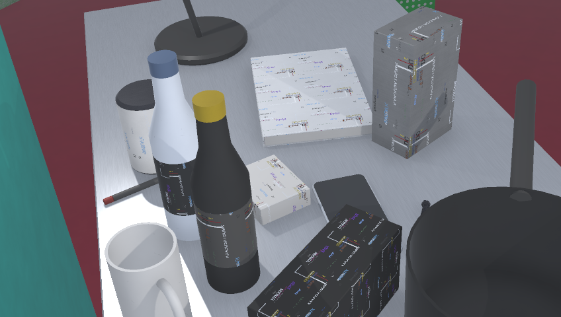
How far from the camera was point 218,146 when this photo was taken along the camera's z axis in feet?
2.144

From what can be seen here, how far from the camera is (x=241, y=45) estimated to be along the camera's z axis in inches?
47.17

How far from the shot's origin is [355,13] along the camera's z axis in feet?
4.263

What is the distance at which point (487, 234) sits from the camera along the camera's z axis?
2.374 ft

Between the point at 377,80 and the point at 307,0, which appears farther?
the point at 307,0

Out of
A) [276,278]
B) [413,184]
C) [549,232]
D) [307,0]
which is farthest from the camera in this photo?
[307,0]

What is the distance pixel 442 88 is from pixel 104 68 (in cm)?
58.7

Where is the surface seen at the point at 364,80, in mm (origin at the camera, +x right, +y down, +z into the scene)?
(134, -123, 1099)

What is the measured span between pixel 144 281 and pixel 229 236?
104 mm

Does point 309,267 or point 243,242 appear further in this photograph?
point 243,242

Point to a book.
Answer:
(309,98)

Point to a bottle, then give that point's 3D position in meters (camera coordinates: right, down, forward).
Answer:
(222, 201), at (-0.056, 0.042, 0.674)

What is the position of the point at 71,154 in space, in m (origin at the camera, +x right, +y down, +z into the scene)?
(-0.764, -0.013, 2.525)

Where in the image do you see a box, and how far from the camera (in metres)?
(275, 190), 0.849 metres

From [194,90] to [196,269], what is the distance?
0.403 meters

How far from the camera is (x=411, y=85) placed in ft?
2.816

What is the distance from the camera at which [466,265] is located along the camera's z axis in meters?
0.747

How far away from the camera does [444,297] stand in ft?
2.376

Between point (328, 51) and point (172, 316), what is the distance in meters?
0.604

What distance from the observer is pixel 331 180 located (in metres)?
0.887
